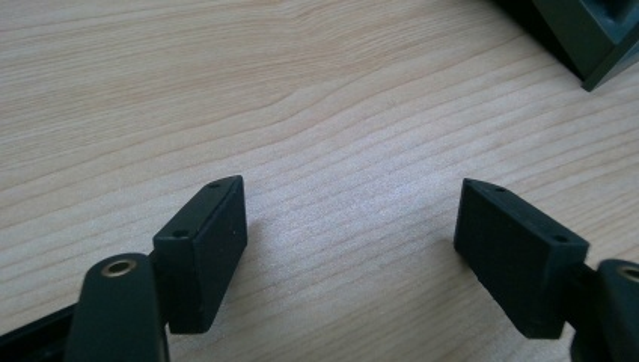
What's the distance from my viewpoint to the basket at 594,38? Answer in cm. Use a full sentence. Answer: The basket at 594,38 appears at a camera distance of 13.1 centimeters.
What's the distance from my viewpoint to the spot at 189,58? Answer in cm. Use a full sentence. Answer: The spot at 189,58 appears at a camera distance of 14.9 centimeters.
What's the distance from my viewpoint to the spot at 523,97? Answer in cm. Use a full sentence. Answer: The spot at 523,97 appears at a camera distance of 13.9 centimeters.
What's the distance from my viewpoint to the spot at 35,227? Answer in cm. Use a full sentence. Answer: The spot at 35,227 appears at a camera distance of 11.0 centimeters.
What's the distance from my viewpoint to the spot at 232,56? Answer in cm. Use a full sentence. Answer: The spot at 232,56 appears at a camera distance of 15.0 centimeters.
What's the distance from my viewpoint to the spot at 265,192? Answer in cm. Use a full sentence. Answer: The spot at 265,192 appears at a camera distance of 11.8 centimeters.
